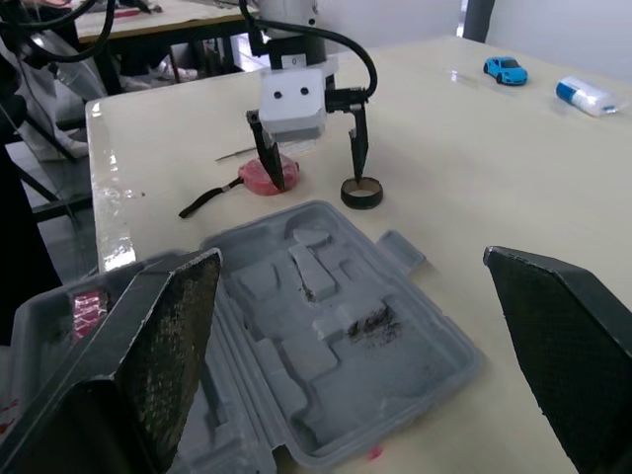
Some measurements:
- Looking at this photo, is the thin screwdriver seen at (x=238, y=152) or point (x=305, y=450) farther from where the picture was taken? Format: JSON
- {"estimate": "thin screwdriver seen at (x=238, y=152)"}
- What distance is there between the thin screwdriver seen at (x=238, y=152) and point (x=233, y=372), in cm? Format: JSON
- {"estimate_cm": 30.9}
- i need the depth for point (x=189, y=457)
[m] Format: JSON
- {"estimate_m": 0.194}
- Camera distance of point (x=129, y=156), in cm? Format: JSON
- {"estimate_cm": 48.9}
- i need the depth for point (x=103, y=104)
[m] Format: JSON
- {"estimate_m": 0.646}
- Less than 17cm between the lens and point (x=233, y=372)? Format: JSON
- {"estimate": false}
